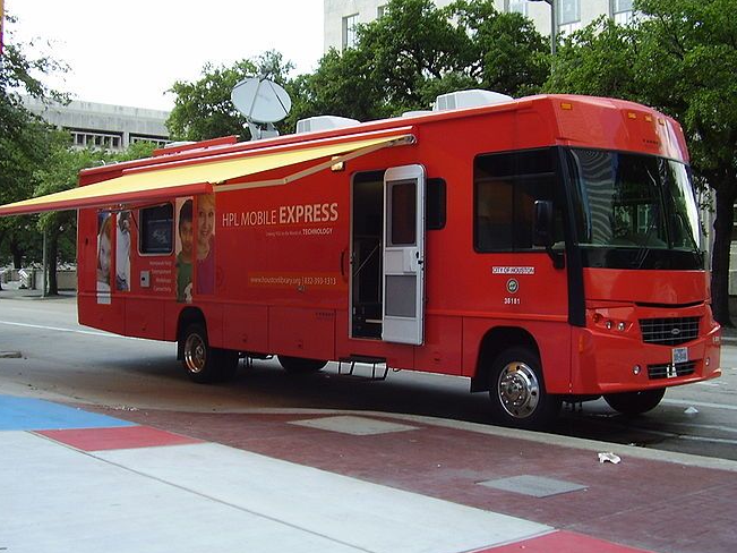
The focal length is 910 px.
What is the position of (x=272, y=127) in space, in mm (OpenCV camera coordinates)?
(-1813, -2804, 16987)

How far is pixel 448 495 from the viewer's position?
690 cm

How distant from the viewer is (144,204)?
1485cm

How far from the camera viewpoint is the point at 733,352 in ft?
65.9

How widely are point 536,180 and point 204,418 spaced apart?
183 inches

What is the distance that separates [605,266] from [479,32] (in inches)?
1119

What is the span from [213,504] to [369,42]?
31.3 meters

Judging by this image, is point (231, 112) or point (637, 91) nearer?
point (637, 91)

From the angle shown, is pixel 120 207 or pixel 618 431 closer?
pixel 618 431

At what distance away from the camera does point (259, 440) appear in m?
9.08

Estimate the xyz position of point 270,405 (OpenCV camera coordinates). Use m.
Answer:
(-1.33, 1.73, 12.22)

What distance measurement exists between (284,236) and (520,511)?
685 centimetres

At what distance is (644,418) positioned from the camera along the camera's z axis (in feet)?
36.2

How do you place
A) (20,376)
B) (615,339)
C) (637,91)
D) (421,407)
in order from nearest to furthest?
(615,339) → (421,407) → (20,376) → (637,91)

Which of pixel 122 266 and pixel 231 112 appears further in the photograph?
pixel 231 112

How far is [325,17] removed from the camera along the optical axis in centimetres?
5761

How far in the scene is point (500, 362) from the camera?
10014 millimetres

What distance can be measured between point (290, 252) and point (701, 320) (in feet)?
17.5

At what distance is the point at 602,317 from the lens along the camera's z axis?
30.2 feet

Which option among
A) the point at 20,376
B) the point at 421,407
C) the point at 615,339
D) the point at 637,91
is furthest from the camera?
the point at 637,91

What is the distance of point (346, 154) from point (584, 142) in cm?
282

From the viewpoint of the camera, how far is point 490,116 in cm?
1009

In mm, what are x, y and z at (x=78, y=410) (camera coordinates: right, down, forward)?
(-3378, 1564, 10489)
